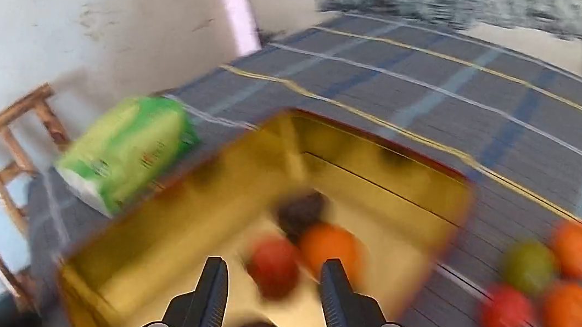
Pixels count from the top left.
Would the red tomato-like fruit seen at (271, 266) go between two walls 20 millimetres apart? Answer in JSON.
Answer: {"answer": false}
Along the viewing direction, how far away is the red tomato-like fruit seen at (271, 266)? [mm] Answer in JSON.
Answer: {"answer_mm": 198}
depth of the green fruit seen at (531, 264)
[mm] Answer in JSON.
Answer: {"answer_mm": 151}
